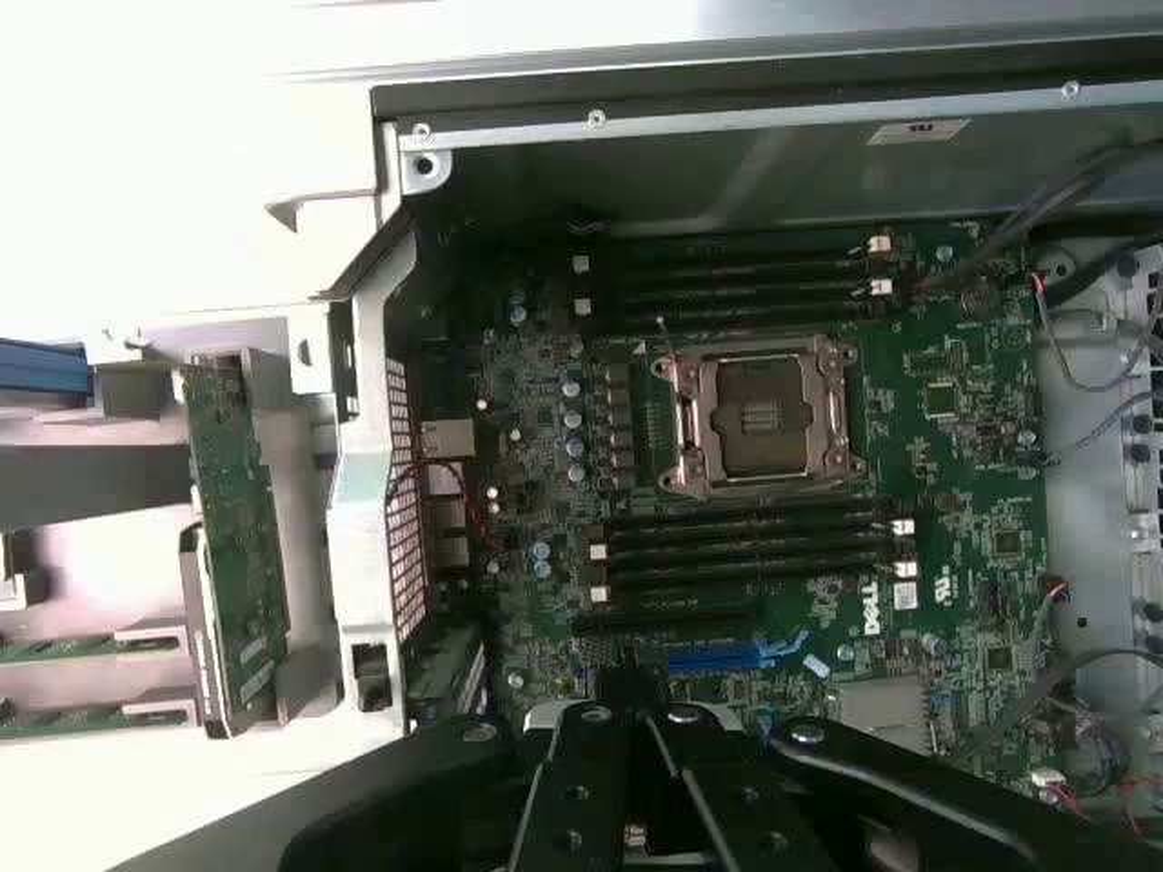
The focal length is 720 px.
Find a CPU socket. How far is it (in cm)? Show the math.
Position in the image: (760, 418)
Edges: (674, 423), (845, 411)
Size in pixels = √((845 − 674)² + (423 − 411)²) = 171 px
Actual size ≈ 8.4 cm
Distance = focal length × actual size ÷ size in pixels = 720 × 8.4 ÷ 171 = 35.4 cm
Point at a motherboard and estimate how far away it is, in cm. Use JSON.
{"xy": [749, 464], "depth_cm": 35.2}
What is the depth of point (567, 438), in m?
0.353
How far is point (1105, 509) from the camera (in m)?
0.360
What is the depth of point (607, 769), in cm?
9.0
